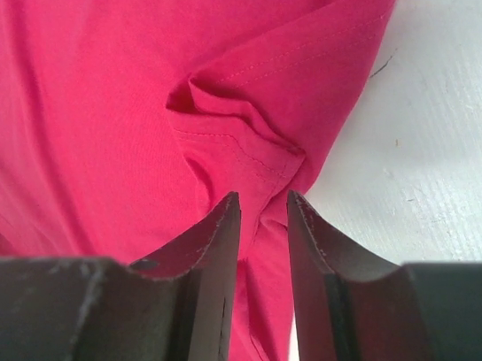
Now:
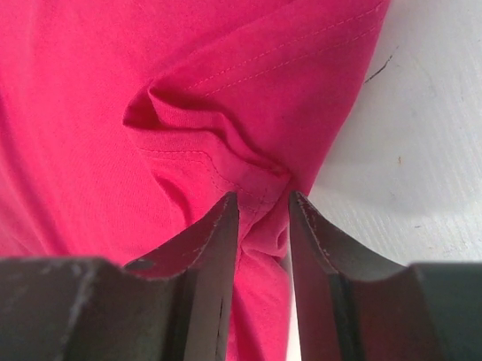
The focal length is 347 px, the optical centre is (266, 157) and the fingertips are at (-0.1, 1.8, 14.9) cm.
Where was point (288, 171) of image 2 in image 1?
[304, 151]
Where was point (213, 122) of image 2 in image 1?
[240, 109]
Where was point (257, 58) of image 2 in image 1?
[282, 56]
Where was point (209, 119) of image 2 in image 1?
[238, 107]
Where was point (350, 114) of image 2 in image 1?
[357, 103]
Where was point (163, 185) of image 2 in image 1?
[192, 165]
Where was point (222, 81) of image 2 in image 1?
[251, 75]
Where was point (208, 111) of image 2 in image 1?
[237, 100]
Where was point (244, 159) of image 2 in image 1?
[267, 140]
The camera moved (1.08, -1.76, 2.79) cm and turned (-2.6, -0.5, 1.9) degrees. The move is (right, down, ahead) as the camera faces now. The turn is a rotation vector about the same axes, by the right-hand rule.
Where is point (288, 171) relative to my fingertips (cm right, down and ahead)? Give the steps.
In image 1: (304, 151)
Lens distortion: small
With the camera's turn undone = (304, 151) rotated by (2.6, 0.5, -1.9) degrees = (307, 134)
Parallax in y = 134 − 171 = -37 px
Pixels from centre = 134 − 157 = -23 px
Depth = (focal length × move down − pixels from centre × move ahead) / parallax = (347 × (-1.76) − (-23) × 2.79) / (-37) = (-610.72 − (-64.17)) / (-37) = -546.55 / (-37) = 14.8 cm
Right of the camera = (x − centre x) × depth / focal length = (288 − 266) × 14.8 / 347 = 0.9 cm
Down from the camera = (y − centre y) × depth / focal length = (171 − 157) × 14.8 / 347 = 0.6 cm
From the fingertips = (right, down, depth) − fingertips = (0.9, 0.6, 14.8) − (-0.1, 1.8, 14.9) = (1.0, -1.2, -0.1) cm
Would closing now pinch that exact spot? maybe
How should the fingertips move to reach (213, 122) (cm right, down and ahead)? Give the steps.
In image 1: (240, 109)
Lens distortion: small
With the camera's turn undone = (240, 109) rotated by (2.6, 0.5, -1.9) degrees = (241, 94)
Parallax in x = 241 − 213 = 28 px
Pixels from centre = 241 − 266 = -25 px
Depth = (focal length × move right − pixels from centre × move ahead) / parallax = (347 × 1.08 − (-25) × 2.79) / 28 = (374.76 − (-69.75)) / 28 = 444.51 / 28 = 15.9 cm
Right of the camera = (x − centre x) × depth / focal length = (213 − 266) × 15.9 / 347 = -2.4 cm
Down from the camera = (y − centre y) × depth / focal length = (122 − 157) × 15.9 / 347 = -1.6 cm
From the fingertips = (right, down, depth) − fingertips = (-2.4, -1.6, 15.9) − (-0.1, 1.8, 14.9) = (-2.3, -3.4, 1.0) cm
Would closing now pinch that exact spot? no
